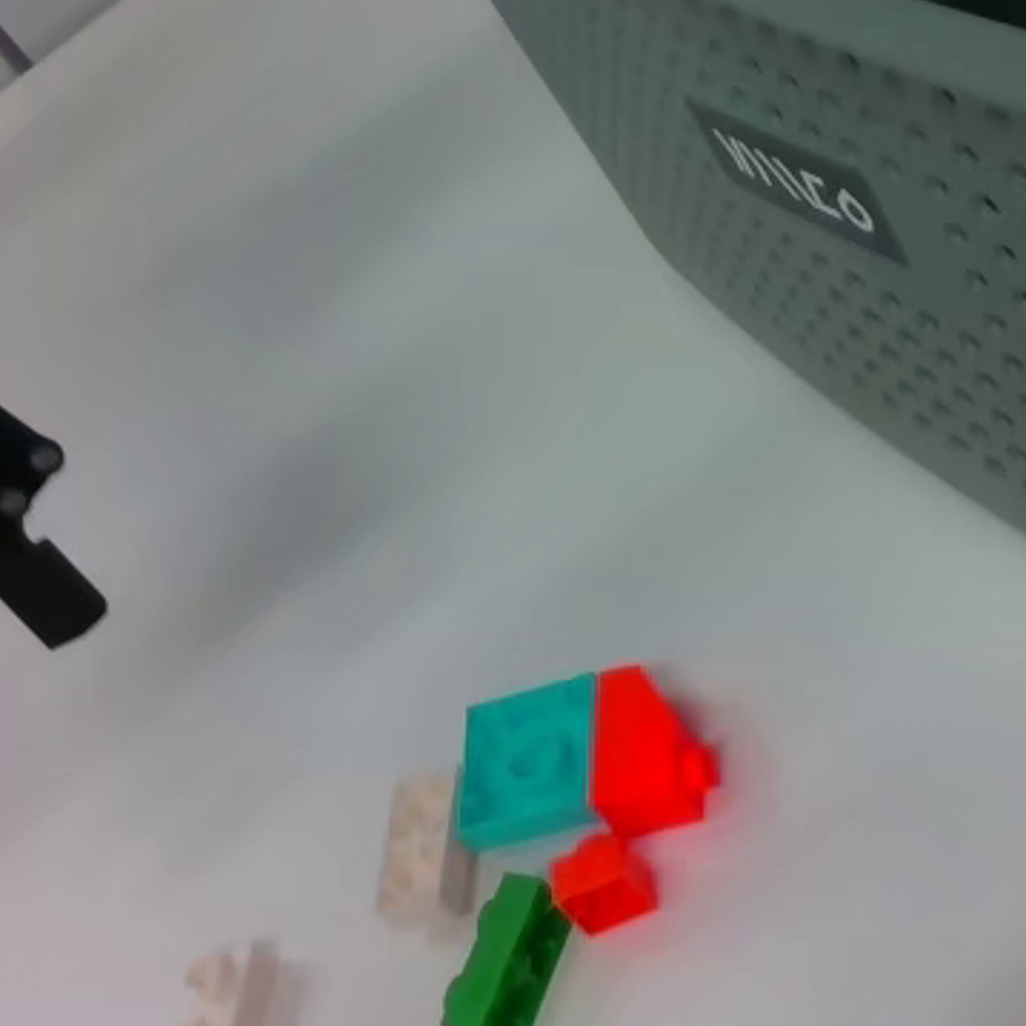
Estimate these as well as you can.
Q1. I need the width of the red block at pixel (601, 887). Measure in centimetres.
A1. 1.8 centimetres.

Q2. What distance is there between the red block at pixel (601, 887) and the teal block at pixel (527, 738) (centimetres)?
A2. 4.4 centimetres.

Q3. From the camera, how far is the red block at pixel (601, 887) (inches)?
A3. 12.9 inches.

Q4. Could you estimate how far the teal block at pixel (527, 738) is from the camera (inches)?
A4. 14.3 inches.

